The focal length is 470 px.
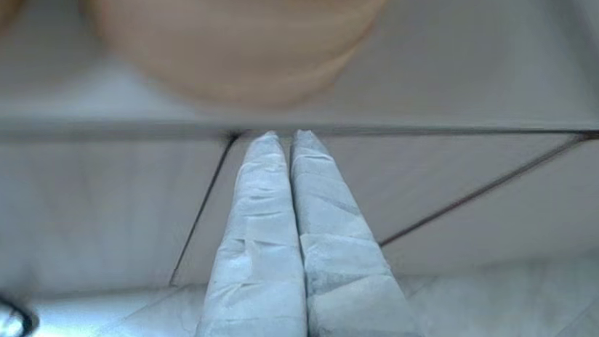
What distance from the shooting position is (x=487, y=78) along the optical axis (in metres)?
0.51

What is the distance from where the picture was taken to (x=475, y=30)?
542mm

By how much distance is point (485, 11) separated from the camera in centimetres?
55.5

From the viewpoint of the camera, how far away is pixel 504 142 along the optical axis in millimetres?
513
